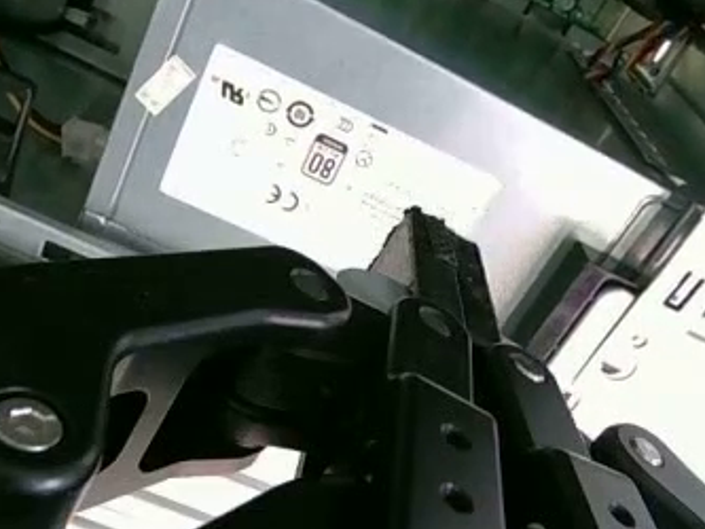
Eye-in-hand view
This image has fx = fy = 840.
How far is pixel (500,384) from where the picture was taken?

12.0 cm

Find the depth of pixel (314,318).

11.1 cm

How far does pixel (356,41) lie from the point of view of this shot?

20.0 cm

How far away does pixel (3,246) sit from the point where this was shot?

22.1 cm

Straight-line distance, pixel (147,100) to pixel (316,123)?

4.2 cm

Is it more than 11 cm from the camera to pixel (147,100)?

Yes

